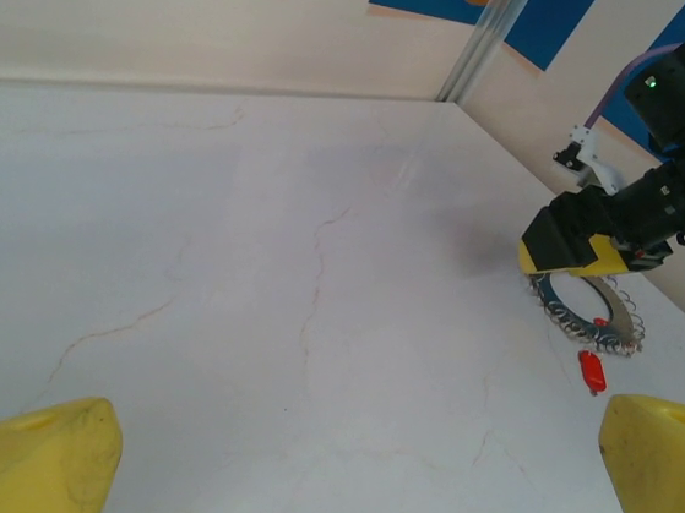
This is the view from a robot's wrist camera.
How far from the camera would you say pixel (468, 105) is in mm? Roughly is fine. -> 884 mm
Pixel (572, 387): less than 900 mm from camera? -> yes
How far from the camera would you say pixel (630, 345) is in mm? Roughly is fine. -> 536 mm
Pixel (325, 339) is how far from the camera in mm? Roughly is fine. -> 386 mm
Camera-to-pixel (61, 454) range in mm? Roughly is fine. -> 80 mm
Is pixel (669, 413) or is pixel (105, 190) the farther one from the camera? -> pixel (105, 190)
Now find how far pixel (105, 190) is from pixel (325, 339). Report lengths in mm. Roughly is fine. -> 223 mm
